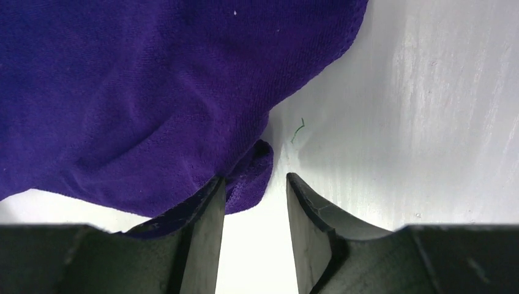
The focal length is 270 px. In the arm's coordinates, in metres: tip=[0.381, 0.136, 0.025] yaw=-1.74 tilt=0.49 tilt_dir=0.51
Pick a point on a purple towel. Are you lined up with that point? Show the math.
Purple towel: pixel (145, 82)
Spot straight below the gripper: (260, 169)
Offset right in the picture ≈ -0.069 m
Offset up in the picture ≈ 0.047 m
Picture right, in the arm's axes = (cos(yaw), sin(yaw)) = (cos(-1.74), sin(-1.74)) = (-0.168, -0.986)
Picture up, in the arm's axes = (-sin(yaw), cos(yaw)) = (0.986, -0.168)
Move = offset right * picture right + offset up * picture up = -0.069 * (-0.168, -0.986) + 0.047 * (0.986, -0.168) = (0.058, 0.060) m
Goal = tip + move = (0.381, 0.136) + (0.058, 0.060) = (0.439, 0.196) m
Length of the move = sqrt(0.058^2 + 0.060^2) = 0.083 m
Lined up (within 0.02 m)? 0.083 >= 0.02, so no
